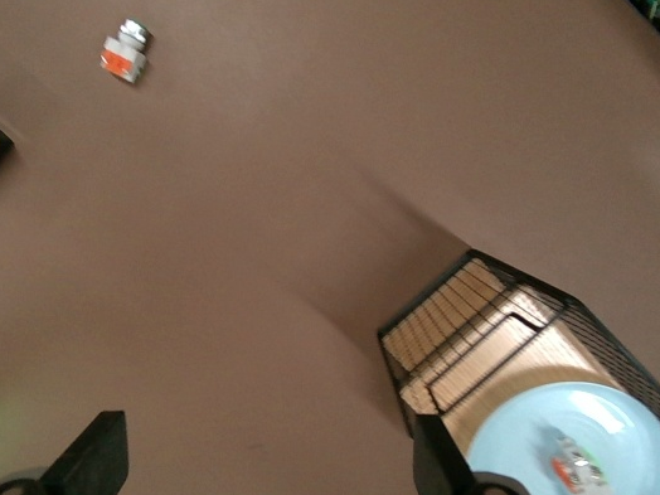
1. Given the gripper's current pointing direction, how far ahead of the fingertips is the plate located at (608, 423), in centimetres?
27.1 centimeters
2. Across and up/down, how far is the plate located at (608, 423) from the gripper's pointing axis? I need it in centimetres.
29.2 centimeters right, 11.6 centimeters down
